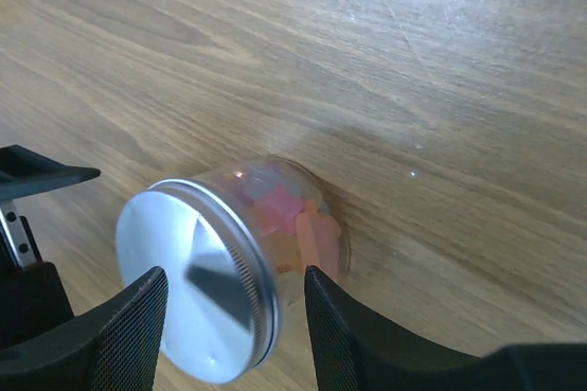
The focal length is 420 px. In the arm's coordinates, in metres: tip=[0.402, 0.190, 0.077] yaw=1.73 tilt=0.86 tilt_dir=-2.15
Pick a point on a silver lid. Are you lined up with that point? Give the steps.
Silver lid: pixel (176, 227)
Where the gripper would land if lowered vertically: (233, 274)
Error right in the image ≈ -0.020 m
Error up in the image ≈ 0.015 m
Image right, in the arm's axes = (cos(yaw), sin(yaw)) = (cos(1.73), sin(1.73)) = (-0.159, 0.987)
Image up, in the arm's axes = (-sin(yaw), cos(yaw)) = (-0.987, -0.159)
Move = error right × image right + error up × image up = -0.020 × (-0.159, 0.987) + 0.015 × (-0.987, -0.159) = (-0.012, -0.022) m
New position = tip + move = (0.402, 0.190) + (-0.012, -0.022) = (0.390, 0.168) m
Length of the move = √((-0.012)² + (-0.022)²) = 0.025 m
Lined up (within 0.02 m)? 0.025 ≥ 0.02, so no
